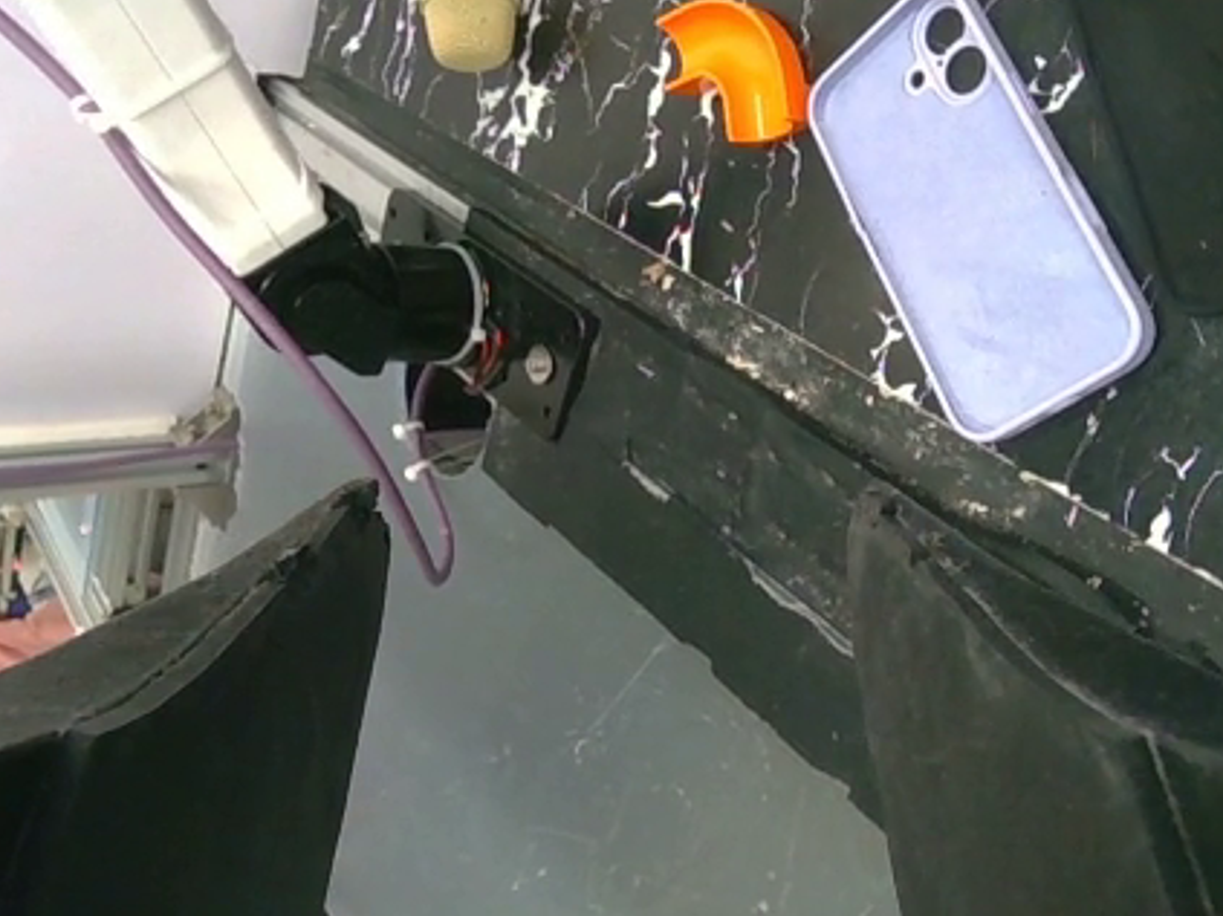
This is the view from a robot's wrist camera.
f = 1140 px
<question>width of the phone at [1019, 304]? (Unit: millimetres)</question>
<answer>78 mm.</answer>
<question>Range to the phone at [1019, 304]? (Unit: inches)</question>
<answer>14.8 in.</answer>
